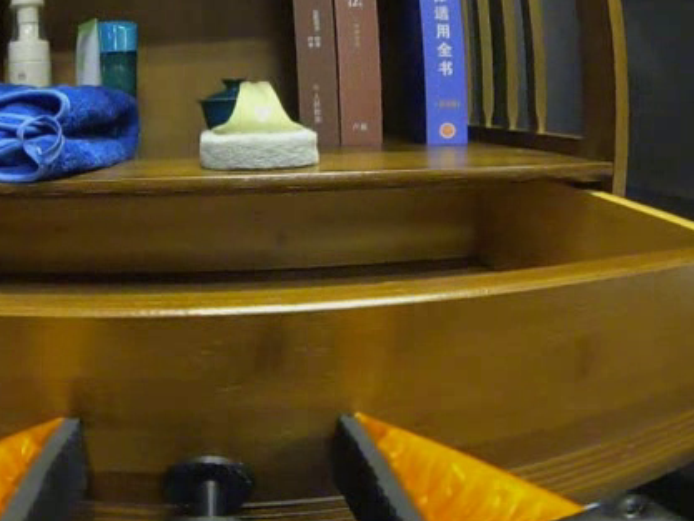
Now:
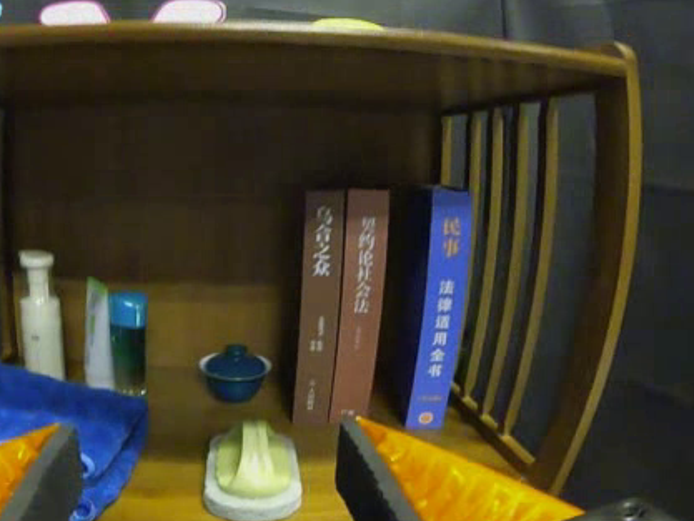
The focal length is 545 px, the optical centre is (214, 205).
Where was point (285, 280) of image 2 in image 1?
[279, 28]
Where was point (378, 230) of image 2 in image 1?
out of view
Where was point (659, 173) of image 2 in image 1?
out of view
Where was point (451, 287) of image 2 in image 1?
out of view
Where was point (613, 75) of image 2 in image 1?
out of view
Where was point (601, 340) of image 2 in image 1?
out of view
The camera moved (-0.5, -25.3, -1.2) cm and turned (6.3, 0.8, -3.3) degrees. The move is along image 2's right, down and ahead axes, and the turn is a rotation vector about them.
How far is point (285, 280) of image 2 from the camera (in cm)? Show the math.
Same point in image 1: (279, 28)
Lens distortion: too large to triangulate
Estimated depth ≈ 63.1 cm
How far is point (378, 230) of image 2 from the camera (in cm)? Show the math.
Same point in image 1: out of view, so can't triangulate
Estimated depth ≈ 46.6 cm
